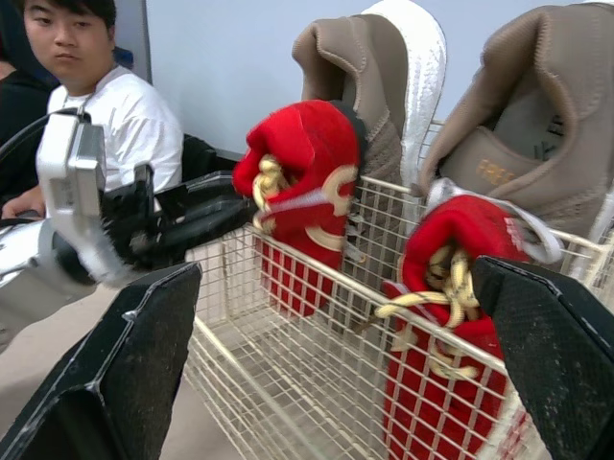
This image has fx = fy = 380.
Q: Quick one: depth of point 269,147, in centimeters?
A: Approximately 22.8 cm.
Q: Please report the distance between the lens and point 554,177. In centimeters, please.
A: Somewhere near 17.9 cm.
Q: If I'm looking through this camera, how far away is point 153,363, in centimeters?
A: 7.0 cm from the camera.
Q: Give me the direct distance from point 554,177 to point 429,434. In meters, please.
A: About 0.143 m.
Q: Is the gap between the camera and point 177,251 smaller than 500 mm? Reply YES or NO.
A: YES
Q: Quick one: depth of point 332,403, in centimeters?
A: Roughly 31.3 cm.
